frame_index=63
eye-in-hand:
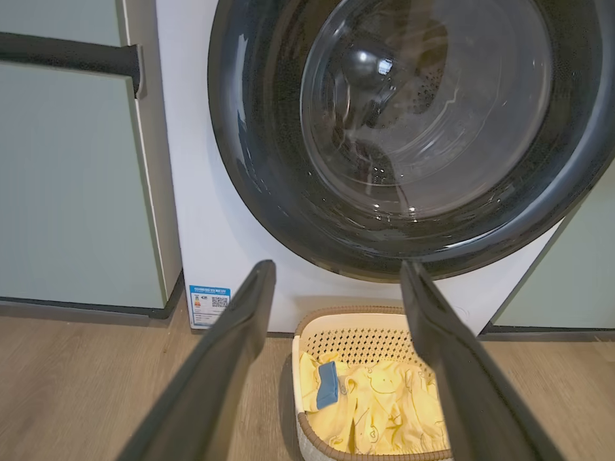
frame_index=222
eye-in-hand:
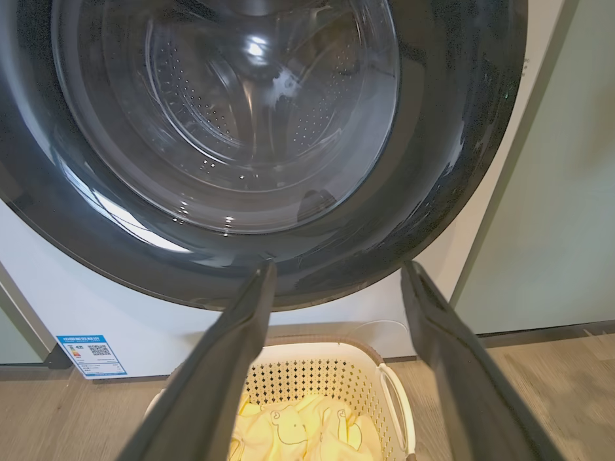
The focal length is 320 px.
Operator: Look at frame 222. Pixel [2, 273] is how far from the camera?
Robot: around 42.2 centimetres
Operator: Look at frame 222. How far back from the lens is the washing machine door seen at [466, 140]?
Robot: around 28.0 centimetres
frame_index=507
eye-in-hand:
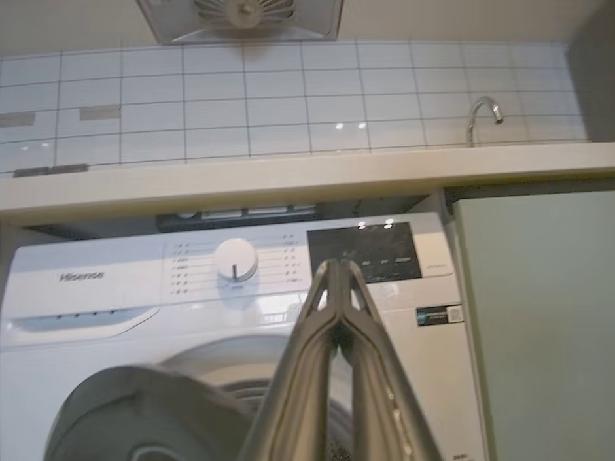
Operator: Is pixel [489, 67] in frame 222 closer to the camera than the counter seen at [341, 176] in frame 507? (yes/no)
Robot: yes
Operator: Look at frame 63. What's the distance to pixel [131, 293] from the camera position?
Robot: around 57.8 centimetres
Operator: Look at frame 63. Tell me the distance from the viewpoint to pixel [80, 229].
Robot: around 49.1 centimetres
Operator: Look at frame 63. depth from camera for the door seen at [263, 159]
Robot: around 39.9 centimetres
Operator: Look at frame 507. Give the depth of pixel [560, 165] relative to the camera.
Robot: around 42.4 centimetres
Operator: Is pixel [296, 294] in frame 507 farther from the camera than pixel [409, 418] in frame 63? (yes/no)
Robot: no
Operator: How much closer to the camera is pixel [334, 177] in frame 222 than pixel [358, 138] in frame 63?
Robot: 8.5 centimetres
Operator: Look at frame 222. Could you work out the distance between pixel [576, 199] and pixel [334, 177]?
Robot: around 33.3 centimetres
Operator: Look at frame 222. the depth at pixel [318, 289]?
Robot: around 38.5 centimetres
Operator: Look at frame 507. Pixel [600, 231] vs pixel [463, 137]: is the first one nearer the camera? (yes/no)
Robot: yes
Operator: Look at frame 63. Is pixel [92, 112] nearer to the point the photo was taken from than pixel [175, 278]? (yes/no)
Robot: yes
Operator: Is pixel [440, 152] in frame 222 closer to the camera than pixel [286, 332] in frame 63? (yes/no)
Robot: yes
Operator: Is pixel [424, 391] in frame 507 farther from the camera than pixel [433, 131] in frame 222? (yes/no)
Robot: yes
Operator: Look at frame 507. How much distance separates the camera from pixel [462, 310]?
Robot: around 41.1 centimetres
